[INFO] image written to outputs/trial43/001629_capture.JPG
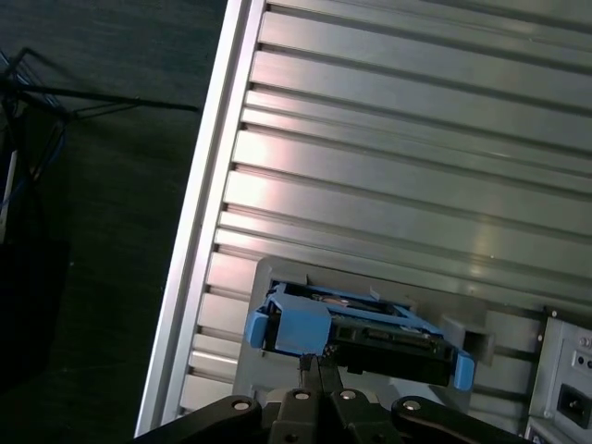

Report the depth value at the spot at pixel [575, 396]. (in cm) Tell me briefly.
About 30.0 cm from the camera.

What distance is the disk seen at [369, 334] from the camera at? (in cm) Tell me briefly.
About 19.1 cm from the camera.

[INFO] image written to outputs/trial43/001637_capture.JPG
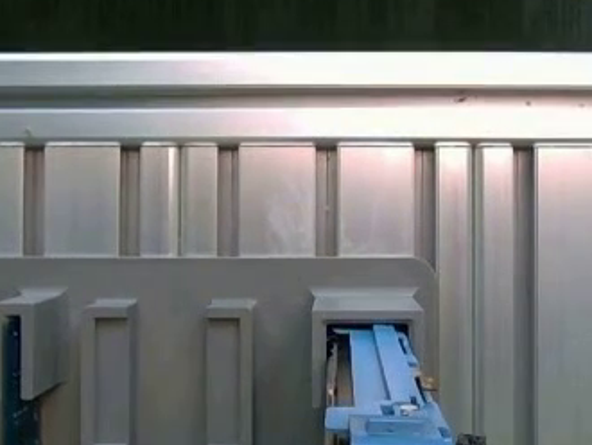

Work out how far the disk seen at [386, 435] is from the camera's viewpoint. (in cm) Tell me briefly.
About 13.0 cm.

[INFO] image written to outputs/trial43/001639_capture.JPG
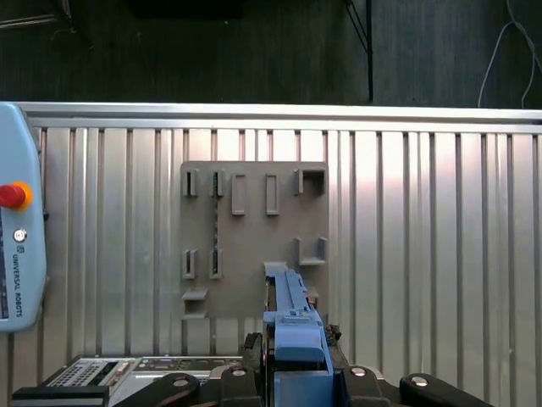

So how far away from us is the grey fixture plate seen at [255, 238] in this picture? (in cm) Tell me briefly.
46.6 cm, roughly.

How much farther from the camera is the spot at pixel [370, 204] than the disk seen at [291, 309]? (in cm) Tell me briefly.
Around 31.9 cm, I think.

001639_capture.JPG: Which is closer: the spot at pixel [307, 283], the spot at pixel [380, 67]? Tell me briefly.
Closer: the spot at pixel [307, 283]

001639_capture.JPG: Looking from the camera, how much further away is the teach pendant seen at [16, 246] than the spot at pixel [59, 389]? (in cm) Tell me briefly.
8.6 cm more distance.

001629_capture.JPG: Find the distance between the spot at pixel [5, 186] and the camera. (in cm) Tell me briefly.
106.1 cm from the camera.

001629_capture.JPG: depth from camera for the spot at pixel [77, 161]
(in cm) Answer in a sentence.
The camera is 119.3 cm from the spot at pixel [77, 161].

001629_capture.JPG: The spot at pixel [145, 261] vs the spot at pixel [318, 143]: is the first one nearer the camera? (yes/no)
no

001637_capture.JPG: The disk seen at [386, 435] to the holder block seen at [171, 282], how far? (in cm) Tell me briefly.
Approximately 16.6 cm.

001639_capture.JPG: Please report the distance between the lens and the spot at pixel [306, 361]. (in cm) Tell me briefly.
Roughly 12.1 cm from the viewpoint.

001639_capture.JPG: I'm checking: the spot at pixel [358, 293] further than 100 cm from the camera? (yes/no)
no

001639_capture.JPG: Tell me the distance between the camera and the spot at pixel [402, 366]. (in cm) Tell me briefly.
Looks like 48.0 cm.

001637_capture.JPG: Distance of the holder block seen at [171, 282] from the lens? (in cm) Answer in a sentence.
That's 28.2 cm.

